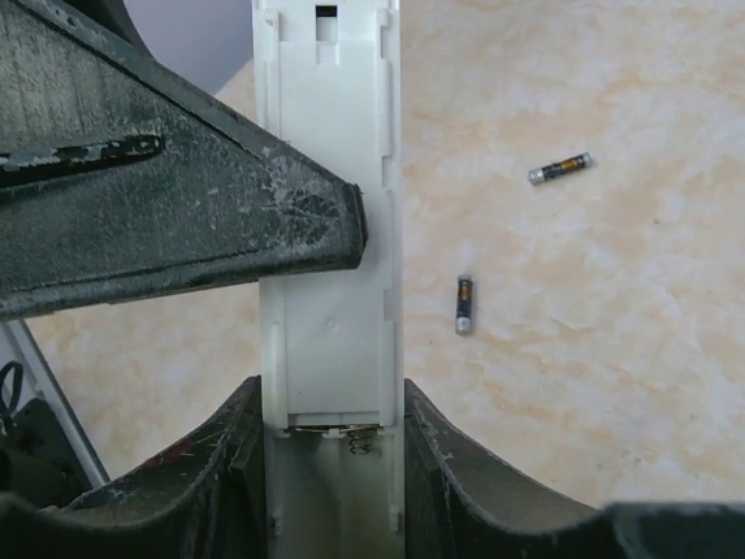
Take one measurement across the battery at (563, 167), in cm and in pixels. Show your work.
Physical span ≈ 4.2 cm
Edges: (530, 178), (590, 159)
Apparent span = sqrt((590 - 530)^2 + (178 - 159)^2) = 63 px
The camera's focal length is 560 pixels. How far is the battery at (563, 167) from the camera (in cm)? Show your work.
Distance from the camera = focal length * physical span / apparent span = 560 * 4.2 / 63 = 37.3 cm
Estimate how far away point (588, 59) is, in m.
0.439
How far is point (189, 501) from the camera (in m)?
0.070
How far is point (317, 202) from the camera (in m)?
0.098
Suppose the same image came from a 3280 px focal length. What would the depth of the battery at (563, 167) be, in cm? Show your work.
Distance from the camera = focal length * physical span / apparent span = 3280 * 4.2 / 63 = 218.7 cm
